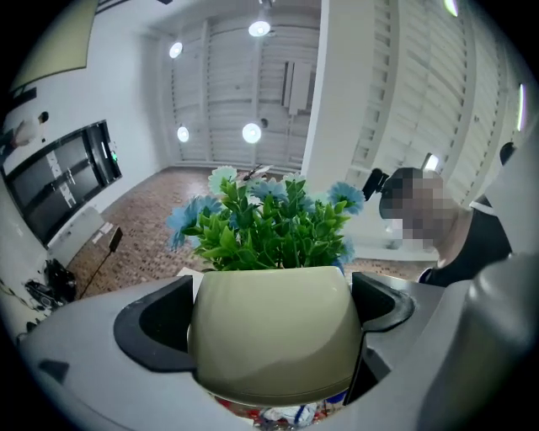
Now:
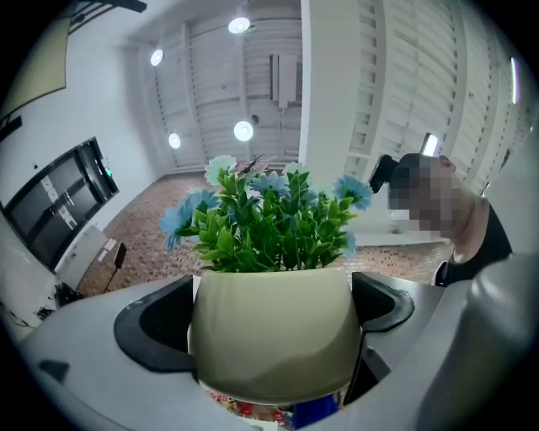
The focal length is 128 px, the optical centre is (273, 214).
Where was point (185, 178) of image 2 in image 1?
[189, 172]
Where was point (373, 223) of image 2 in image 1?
[368, 236]
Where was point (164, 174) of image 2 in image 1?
[169, 166]
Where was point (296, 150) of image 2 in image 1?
[300, 157]
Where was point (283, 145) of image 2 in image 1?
[288, 151]
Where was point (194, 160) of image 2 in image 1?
[200, 155]
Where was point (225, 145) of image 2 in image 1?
[232, 144]
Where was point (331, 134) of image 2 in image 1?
[335, 145]
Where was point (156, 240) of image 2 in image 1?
[153, 229]
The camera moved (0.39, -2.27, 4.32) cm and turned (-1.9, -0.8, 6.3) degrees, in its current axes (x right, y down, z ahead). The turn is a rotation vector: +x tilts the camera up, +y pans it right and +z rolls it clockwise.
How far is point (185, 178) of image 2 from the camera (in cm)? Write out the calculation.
In image 1: (189, 172)
Lens distortion: too large to triangulate
Depth ≈ 395.1 cm
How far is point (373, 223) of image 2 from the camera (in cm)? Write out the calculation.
In image 1: (368, 236)
Lens distortion: too large to triangulate
Depth ≈ 183.6 cm
